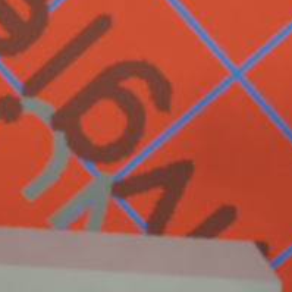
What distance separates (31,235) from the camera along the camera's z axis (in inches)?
4.45

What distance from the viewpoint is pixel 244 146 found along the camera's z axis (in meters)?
0.12

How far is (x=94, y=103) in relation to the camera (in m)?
0.11

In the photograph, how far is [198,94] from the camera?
114 millimetres
